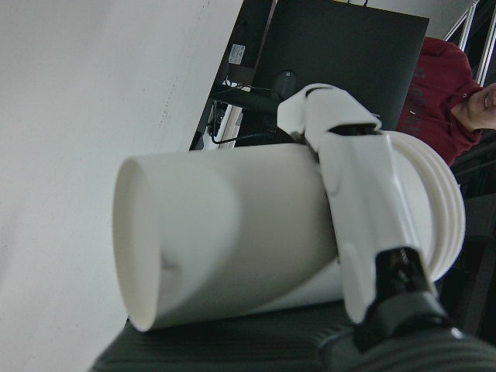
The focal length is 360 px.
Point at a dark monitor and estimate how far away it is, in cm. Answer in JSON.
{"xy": [355, 48], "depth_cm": 73.9}
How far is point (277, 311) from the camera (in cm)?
11.5
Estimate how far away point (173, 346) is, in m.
0.10
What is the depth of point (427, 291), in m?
0.09
